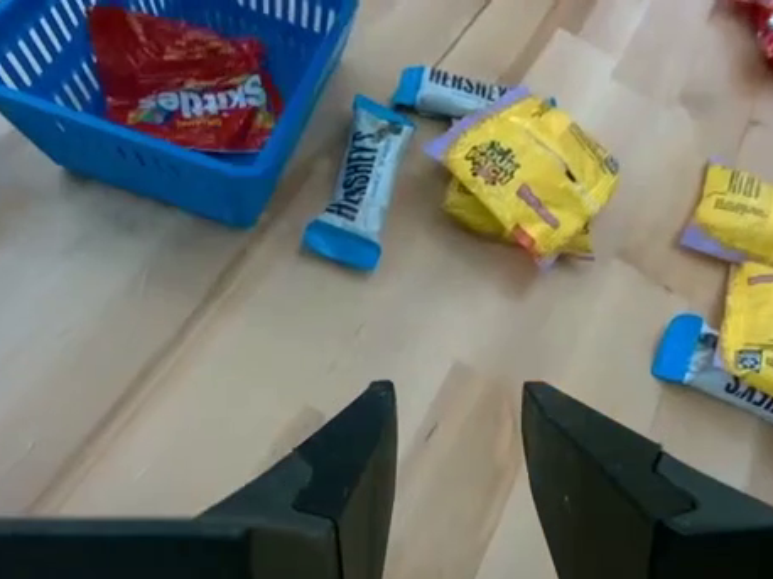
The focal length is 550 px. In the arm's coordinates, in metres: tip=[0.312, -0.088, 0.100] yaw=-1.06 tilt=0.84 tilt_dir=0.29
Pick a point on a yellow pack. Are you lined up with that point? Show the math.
Yellow pack: pixel (772, 221)
Going straight down, the gripper lands at: (371, 487)
Gap right in the picture ≈ 0.192 m
Gap up in the picture ≈ 0.128 m
Picture right, in the arm's axes = (cos(yaw), sin(yaw)) = (cos(-1.06), sin(-1.06)) = (0.489, -0.872)
Picture up, in the arm's axes = (-sin(yaw), cos(yaw)) = (0.872, 0.489)
Move = gap right × picture right + gap up × picture up = 0.192 × (0.489, -0.872) + 0.128 × (0.872, 0.489) = (0.206, -0.105) m
New position = tip + move = (0.312, -0.088) + (0.206, -0.105) = (0.518, -0.193) m
Distance to move = √(0.206² + (-0.105)²) = 0.231 m
Lined up (within 0.02 m)? 0.231 ≥ 0.02, so no
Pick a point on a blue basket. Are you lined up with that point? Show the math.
Blue basket: pixel (19, 58)
Going straight down, the gripper lands at: (371, 487)
Gap right in the picture ≈ -0.145 m
Gap up in the picture ≈ 0.141 m
Picture right, in the arm's axes = (cos(yaw), sin(yaw)) = (cos(-1.06), sin(-1.06)) = (0.489, -0.872)
Picture up, in the arm's axes = (-sin(yaw), cos(yaw)) = (0.872, 0.489)
Move = gap right × picture right + gap up × picture up = -0.145 × (0.489, -0.872) + 0.141 × (0.872, 0.489) = (0.052, 0.195) m
New position = tip + move = (0.312, -0.088) + (0.052, 0.195) = (0.364, 0.107) m
Distance to move = √(0.052² + 0.195²) = 0.202 m
Lined up (within 0.02 m)? 0.202 ≥ 0.02, so no
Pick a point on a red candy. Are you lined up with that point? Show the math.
Red candy: pixel (191, 93)
Going straight down, the gripper lands at: (371, 487)
Gap right in the picture ≈ -0.090 m
Gap up in the picture ≈ 0.164 m
Picture right, in the arm's axes = (cos(yaw), sin(yaw)) = (cos(-1.06), sin(-1.06)) = (0.489, -0.872)
Picture up, in the arm's axes = (-sin(yaw), cos(yaw)) = (0.872, 0.489)
Move = gap right × picture right + gap up × picture up = -0.090 × (0.489, -0.872) + 0.164 × (0.872, 0.489) = (0.099, 0.159) m
New position = tip + move = (0.312, -0.088) + (0.099, 0.159) = (0.411, 0.071) m
Distance to move = √(0.099² + 0.159²) = 0.187 m
Lined up (within 0.02 m)? 0.187 ≥ 0.02, so no
